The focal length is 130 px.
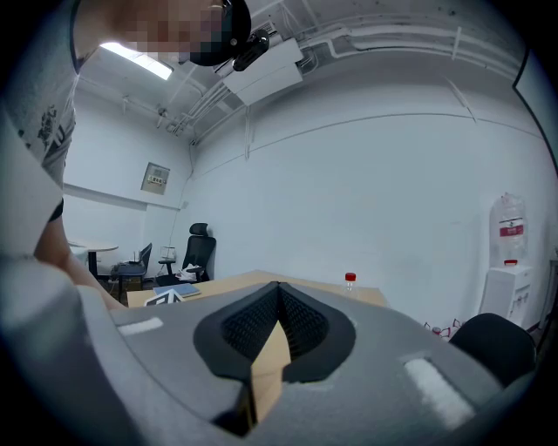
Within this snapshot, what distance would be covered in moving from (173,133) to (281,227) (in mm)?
2827

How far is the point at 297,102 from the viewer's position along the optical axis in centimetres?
124.5

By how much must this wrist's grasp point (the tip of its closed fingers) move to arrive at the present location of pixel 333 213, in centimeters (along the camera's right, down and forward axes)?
(38.6, -9.5, 80.2)

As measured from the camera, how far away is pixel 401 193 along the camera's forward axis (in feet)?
2.250

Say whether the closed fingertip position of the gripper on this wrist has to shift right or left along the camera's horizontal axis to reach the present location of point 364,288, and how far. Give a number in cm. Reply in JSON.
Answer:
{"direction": "right", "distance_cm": 53.4}

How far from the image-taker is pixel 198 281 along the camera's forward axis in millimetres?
1221

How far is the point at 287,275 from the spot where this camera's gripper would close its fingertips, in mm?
991

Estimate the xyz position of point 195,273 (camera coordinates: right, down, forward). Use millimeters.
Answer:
(-902, 570, 1217)

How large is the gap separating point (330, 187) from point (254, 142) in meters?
1.133

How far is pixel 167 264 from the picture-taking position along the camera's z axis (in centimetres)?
127.8

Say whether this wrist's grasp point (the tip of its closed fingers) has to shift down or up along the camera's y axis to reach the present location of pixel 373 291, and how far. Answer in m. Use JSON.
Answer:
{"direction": "down", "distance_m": 0.378}

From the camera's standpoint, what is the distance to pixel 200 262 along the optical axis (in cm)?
145.1

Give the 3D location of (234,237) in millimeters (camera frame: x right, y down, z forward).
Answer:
(-502, 192, 1385)

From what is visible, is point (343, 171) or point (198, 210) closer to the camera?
point (343, 171)

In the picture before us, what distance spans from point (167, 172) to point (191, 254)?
1644mm

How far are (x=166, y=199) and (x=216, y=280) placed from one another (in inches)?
84.54

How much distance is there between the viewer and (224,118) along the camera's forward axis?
176.7 centimetres

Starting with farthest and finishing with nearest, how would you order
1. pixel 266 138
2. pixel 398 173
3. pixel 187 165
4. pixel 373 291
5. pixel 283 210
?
1. pixel 187 165
2. pixel 266 138
3. pixel 283 210
4. pixel 398 173
5. pixel 373 291

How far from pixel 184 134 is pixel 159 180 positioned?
105.0 centimetres

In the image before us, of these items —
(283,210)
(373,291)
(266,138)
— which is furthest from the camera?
(266,138)

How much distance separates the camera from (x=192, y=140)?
7.228 feet

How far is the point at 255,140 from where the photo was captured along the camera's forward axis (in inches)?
58.07

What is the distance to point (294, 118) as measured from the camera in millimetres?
1230

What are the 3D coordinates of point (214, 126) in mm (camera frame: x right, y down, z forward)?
(-1150, -1636, 1909)

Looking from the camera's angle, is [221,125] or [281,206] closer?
[281,206]

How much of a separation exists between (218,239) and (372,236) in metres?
1.563

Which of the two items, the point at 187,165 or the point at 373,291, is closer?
the point at 373,291
